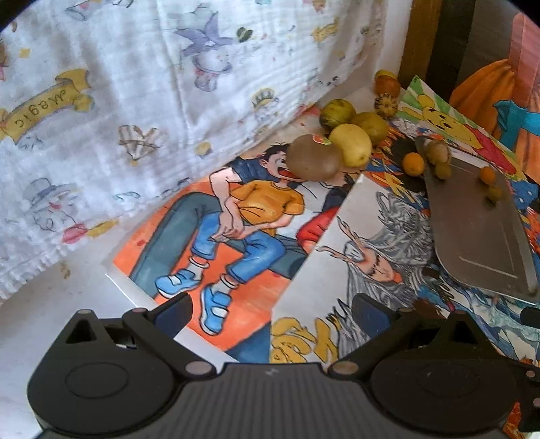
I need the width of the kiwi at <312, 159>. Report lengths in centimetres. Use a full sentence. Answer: A grasp on the kiwi at <312, 159> requires a jaw opening of about 5.8 centimetres.
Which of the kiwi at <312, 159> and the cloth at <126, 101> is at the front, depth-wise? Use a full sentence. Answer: Of the kiwi at <312, 159> and the cloth at <126, 101>, the one in front from the camera's view is the cloth.
